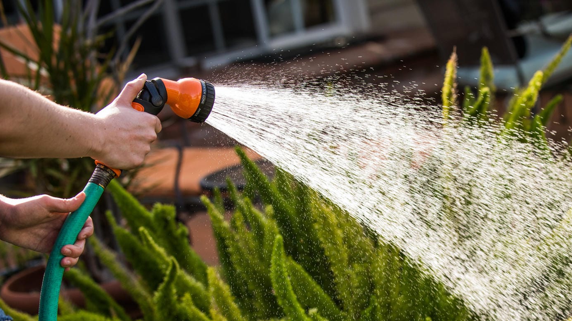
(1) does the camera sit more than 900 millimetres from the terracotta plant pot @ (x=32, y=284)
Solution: Yes.
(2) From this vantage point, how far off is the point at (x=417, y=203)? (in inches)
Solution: Looks like 54.1 inches.
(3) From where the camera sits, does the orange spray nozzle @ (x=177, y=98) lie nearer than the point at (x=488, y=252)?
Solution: Yes.
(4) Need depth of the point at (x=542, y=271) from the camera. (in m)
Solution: Maybe 1.300 metres.
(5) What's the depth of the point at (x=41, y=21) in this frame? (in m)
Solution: About 1.890 metres from the camera.
